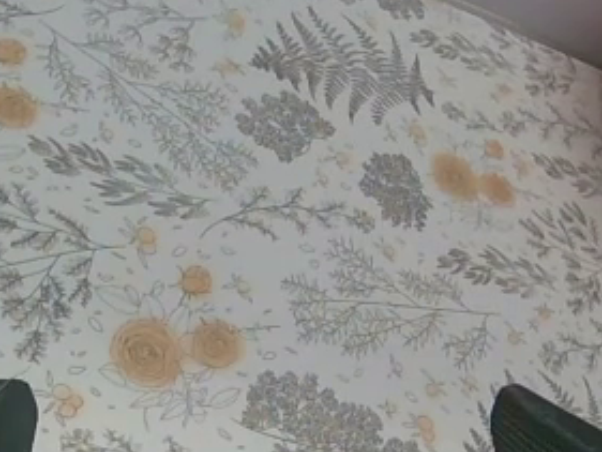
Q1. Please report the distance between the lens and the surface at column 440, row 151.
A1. About 24.9 inches

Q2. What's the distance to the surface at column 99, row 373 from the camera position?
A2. About 16.6 inches

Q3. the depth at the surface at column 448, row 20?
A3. About 28.2 inches

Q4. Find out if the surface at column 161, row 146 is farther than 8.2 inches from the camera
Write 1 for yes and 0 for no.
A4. 1

